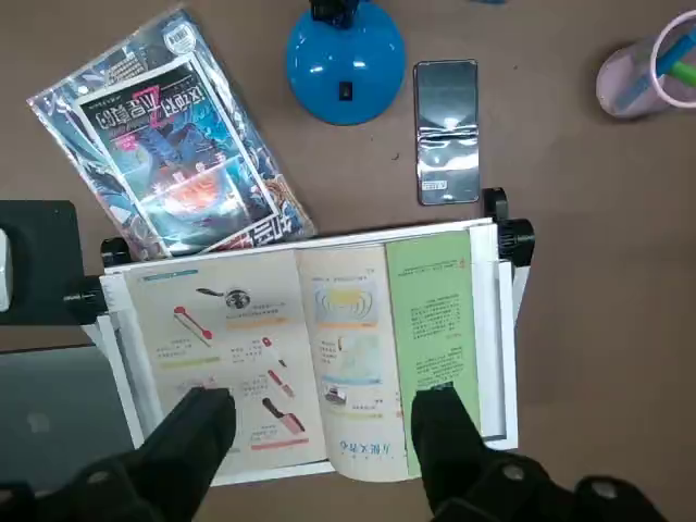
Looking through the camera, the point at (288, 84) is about 19.6 inches away.
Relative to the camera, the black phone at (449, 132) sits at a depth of 20.0 inches.
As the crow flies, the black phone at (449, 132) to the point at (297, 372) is 13.0 inches.
